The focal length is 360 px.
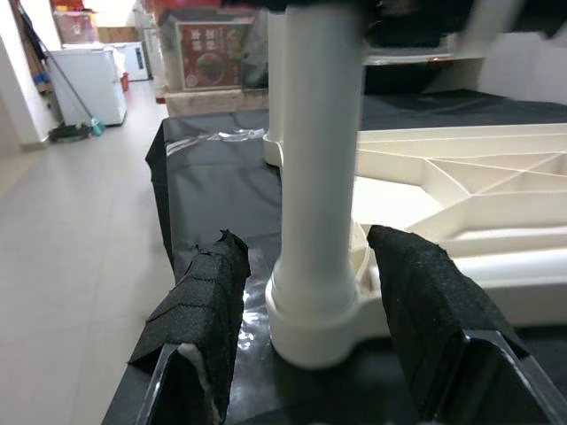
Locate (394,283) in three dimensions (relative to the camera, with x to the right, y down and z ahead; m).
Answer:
(0.026, 0.017, 0.088)

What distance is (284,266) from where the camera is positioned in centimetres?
18.3

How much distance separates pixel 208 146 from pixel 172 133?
0.136 m

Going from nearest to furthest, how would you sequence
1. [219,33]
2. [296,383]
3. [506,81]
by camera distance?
[296,383] → [506,81] → [219,33]

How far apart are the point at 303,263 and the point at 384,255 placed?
8.1 centimetres

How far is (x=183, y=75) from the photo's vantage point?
1.101 m

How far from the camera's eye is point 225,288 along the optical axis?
78mm

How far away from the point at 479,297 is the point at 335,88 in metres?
0.096

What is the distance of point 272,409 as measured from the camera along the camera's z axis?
0.585 feet

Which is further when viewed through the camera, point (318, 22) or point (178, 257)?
point (178, 257)

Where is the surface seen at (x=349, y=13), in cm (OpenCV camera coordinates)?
(2.2, -7.0, 12.7)

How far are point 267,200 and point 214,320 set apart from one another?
12.85 inches

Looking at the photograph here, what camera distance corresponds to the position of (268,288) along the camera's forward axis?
201 millimetres

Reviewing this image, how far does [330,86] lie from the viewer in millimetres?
138

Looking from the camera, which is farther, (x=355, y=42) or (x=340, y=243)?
(x=340, y=243)

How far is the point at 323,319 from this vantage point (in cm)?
18.3

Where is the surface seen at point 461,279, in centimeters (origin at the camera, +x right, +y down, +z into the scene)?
(3.5, 1.3, 7.3)

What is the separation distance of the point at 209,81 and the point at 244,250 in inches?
44.49

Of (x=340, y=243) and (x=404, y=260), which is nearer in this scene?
(x=404, y=260)

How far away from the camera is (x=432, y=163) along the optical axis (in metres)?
0.361

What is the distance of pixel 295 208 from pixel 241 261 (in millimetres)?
70

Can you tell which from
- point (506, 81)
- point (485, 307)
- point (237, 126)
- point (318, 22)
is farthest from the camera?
point (506, 81)

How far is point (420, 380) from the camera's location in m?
0.073
